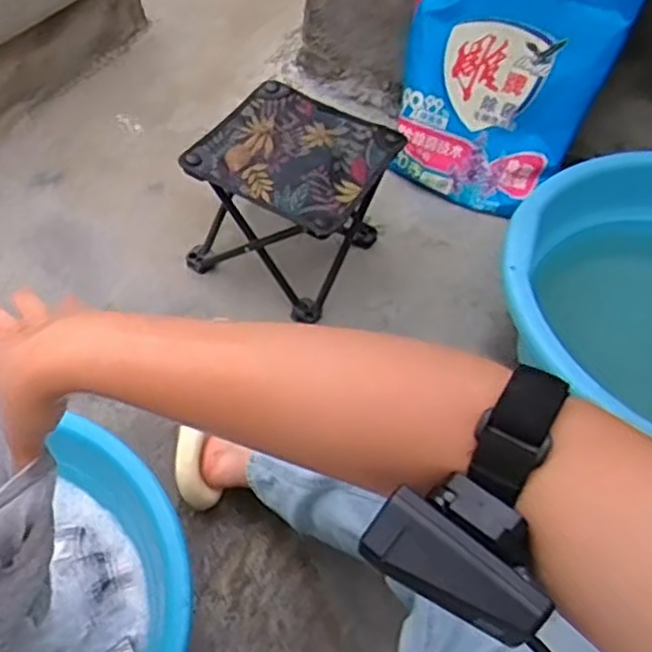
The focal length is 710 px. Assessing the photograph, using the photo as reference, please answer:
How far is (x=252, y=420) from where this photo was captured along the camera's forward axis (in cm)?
33.8

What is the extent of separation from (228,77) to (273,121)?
46.8 centimetres

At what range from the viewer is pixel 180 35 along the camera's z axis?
5.183 ft

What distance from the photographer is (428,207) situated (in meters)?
1.349

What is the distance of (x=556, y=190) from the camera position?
1260 mm

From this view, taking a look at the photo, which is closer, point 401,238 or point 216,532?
point 216,532

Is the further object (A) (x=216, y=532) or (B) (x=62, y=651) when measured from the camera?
(A) (x=216, y=532)

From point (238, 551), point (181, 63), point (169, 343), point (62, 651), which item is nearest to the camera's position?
point (169, 343)

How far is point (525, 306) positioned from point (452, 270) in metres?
0.280

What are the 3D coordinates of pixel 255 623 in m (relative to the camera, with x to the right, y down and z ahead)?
(-0.087, 0.359, 0.868)

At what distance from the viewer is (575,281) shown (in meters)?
1.360

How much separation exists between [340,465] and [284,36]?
1.494 m

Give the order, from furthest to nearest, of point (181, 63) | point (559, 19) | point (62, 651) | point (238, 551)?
point (181, 63), point (559, 19), point (238, 551), point (62, 651)

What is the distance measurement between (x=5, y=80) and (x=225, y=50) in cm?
51.0

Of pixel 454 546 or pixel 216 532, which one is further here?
pixel 216 532

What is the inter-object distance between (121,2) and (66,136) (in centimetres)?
36.3

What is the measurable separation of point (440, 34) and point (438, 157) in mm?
214

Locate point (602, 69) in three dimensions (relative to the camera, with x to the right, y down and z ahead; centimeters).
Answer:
(45.8, -43.1, 125.4)

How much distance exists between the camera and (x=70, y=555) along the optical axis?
79.6 cm

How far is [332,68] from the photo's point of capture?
1.498m

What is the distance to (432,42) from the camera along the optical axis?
50.73 inches

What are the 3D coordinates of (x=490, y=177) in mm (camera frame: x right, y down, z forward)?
(298, -274, 1356)

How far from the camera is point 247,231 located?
3.600 feet
